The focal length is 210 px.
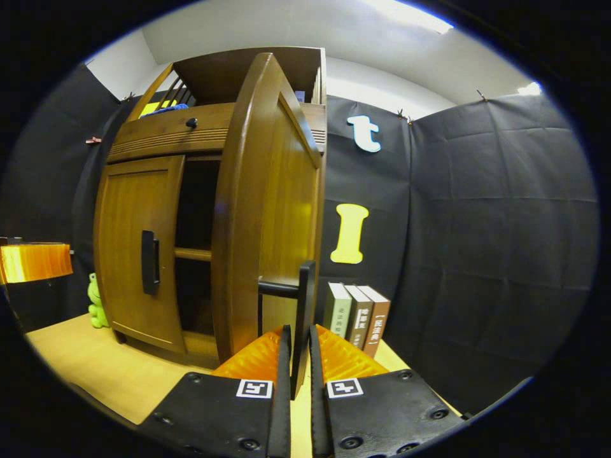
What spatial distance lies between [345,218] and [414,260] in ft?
1.54

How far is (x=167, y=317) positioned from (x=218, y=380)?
1.378 feet

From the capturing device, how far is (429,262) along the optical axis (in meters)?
0.90

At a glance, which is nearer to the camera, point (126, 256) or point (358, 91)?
point (126, 256)

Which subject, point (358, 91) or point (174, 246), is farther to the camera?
point (358, 91)

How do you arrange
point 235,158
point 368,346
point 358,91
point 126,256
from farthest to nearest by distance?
1. point 358,91
2. point 368,346
3. point 126,256
4. point 235,158

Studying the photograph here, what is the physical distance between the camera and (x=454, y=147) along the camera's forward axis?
2.563ft

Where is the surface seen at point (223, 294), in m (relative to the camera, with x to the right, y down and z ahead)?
(-0.048, 0.044, 0.108)

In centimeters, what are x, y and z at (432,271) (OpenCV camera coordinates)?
(64.0, 23.5, 86.6)

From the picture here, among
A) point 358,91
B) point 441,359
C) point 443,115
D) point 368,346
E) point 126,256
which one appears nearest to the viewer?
point 126,256

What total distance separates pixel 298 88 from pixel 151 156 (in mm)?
713

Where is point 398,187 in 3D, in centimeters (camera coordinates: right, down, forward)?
(52.2, -26.7, 104.7)

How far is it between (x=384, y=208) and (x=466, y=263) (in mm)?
534

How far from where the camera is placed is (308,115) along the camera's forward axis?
0.38 m

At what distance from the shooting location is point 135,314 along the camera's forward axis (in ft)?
1.08

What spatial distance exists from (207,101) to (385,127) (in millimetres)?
1031

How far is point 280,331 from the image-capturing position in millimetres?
124

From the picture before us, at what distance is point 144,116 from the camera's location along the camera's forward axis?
0.38 meters

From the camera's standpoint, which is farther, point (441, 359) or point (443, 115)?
point (443, 115)

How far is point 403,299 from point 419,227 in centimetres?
46.3

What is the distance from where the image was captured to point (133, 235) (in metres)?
0.33

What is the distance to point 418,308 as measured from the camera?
0.89 m

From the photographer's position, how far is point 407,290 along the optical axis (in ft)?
3.26
